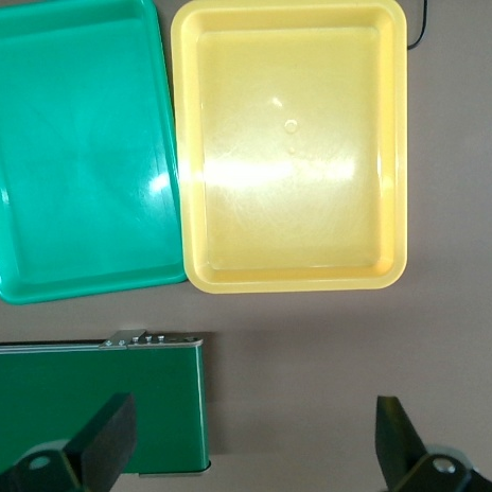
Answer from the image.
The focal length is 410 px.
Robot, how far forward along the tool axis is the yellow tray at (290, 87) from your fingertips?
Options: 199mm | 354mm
354mm

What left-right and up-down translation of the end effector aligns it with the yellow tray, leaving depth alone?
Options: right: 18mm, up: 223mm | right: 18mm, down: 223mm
right: 18mm, up: 223mm

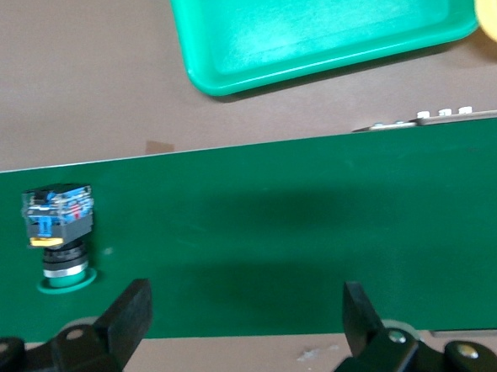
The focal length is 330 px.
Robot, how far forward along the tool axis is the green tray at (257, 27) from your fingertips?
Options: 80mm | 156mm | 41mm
156mm

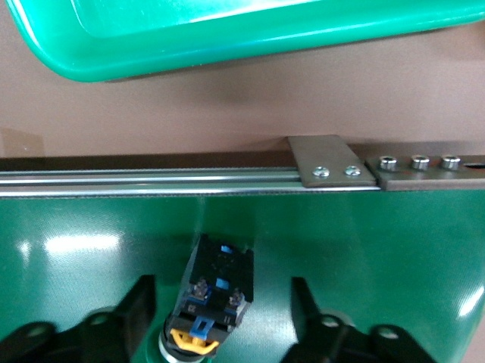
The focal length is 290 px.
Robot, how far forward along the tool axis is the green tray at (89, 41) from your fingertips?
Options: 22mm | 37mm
22mm

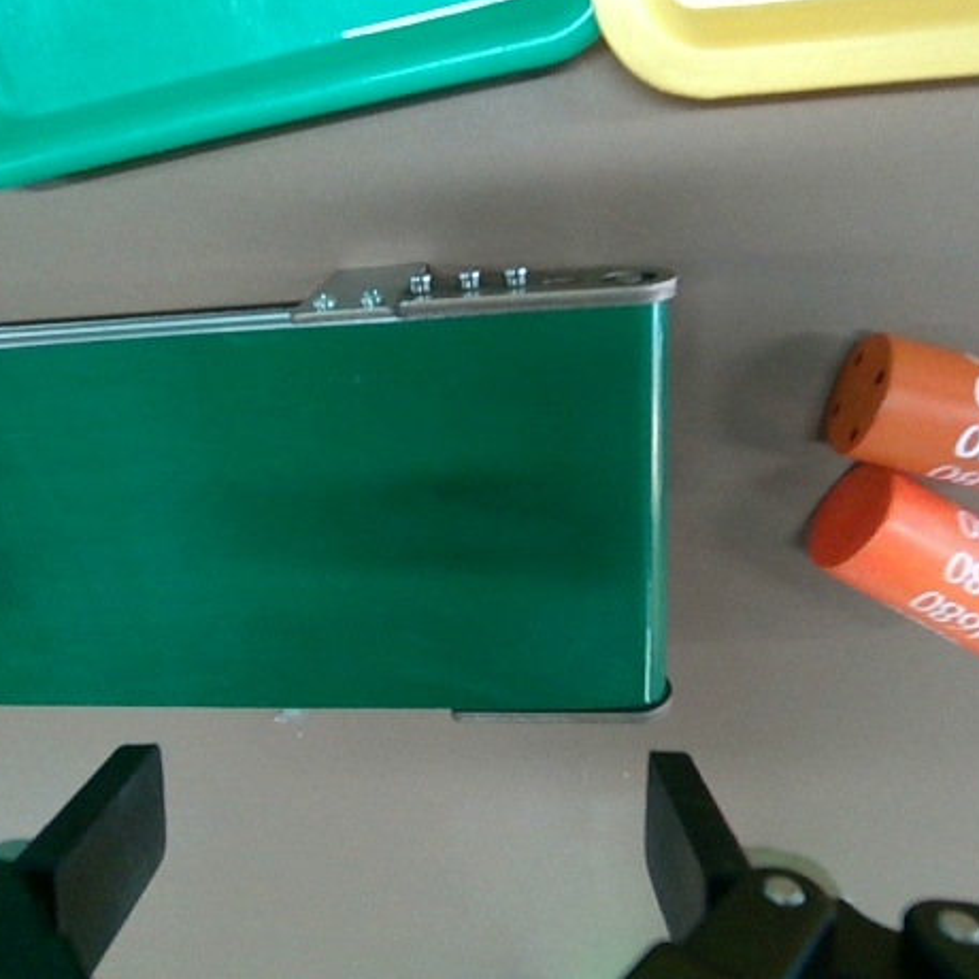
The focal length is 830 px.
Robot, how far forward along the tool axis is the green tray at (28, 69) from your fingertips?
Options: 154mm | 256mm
154mm

